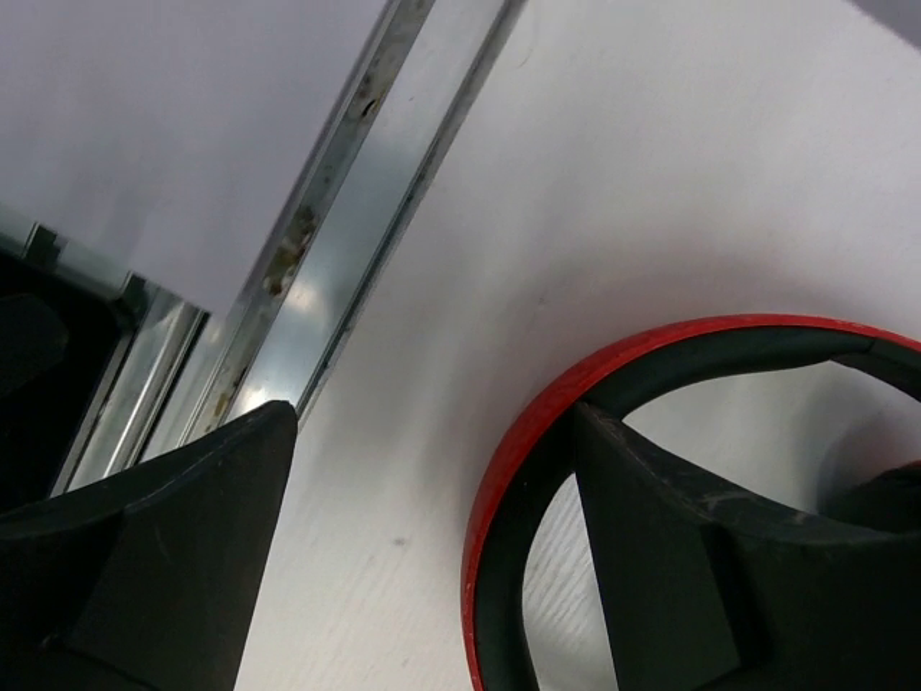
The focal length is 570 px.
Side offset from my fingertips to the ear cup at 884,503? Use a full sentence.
The horizontal offset in the image from the tool tip to the ear cup at 884,503 is 14.5 centimeters to the right.
